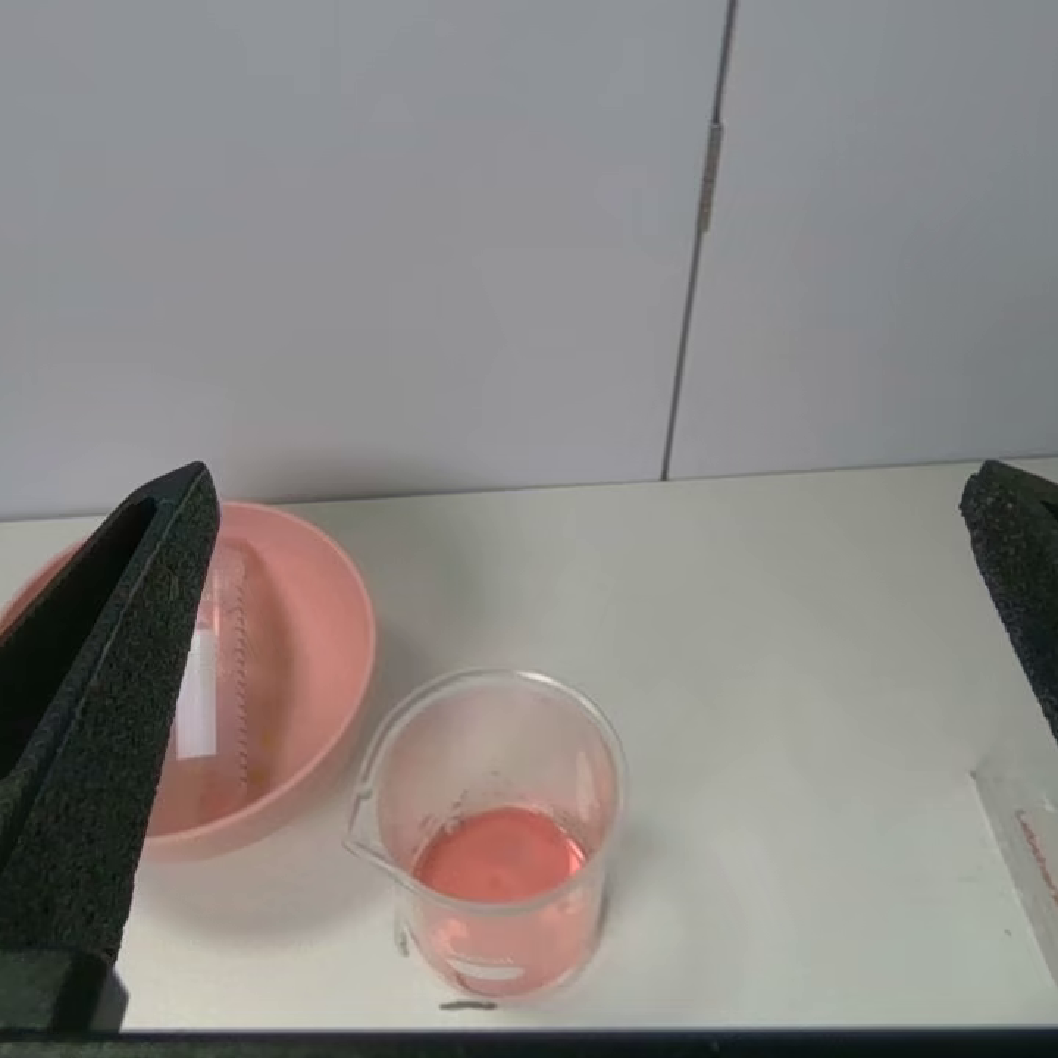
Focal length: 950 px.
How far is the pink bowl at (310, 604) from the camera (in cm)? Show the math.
True size ≈ 12.9 cm
Opposite edges: (238, 847), (312, 525)
Size in pixels = √((312 − 238)² + (847 − 525)²) = 330 px
Depth = focal length × true size ÷ size in pixels = 950 × 12.9 ÷ 330 = 37.1 cm
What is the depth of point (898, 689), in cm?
42.5
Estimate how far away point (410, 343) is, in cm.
42.5
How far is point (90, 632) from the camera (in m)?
0.091
